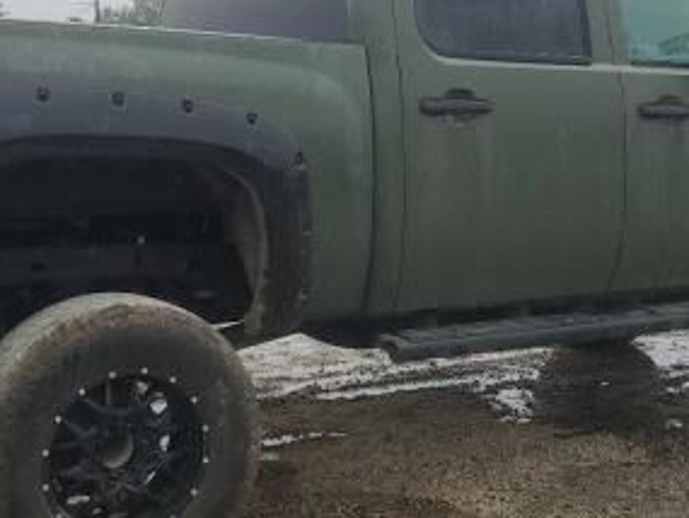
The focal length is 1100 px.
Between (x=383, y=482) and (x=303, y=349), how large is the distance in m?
2.14

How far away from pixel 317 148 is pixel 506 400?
7.29 feet

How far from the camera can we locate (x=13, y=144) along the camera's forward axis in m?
2.68

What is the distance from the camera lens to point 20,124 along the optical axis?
265cm

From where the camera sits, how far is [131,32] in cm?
288

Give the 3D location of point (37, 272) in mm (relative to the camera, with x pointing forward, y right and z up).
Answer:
(3085, -867, -37)

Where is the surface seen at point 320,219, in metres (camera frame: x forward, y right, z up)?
(3.20, -0.07, 0.12)

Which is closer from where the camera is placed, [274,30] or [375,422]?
[274,30]

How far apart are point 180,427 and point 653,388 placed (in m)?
3.03

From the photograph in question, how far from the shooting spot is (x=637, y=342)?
20.5 feet

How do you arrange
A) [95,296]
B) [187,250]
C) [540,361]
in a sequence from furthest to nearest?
[540,361] → [187,250] → [95,296]

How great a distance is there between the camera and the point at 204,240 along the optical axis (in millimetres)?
3441

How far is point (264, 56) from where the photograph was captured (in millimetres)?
3114

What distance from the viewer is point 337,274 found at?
10.8ft

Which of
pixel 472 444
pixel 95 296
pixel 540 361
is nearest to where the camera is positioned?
pixel 95 296

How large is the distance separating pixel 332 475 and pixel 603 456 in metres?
1.06

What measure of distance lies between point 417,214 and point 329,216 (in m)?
0.32

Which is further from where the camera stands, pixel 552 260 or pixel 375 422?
pixel 375 422

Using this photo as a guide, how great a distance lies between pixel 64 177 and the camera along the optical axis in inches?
121

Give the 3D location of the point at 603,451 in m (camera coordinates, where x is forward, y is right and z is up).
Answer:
(4.28, 0.98, -0.73)

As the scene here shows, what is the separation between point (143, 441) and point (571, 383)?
9.69ft

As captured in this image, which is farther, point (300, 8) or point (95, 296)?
point (300, 8)

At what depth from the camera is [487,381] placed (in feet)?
17.5
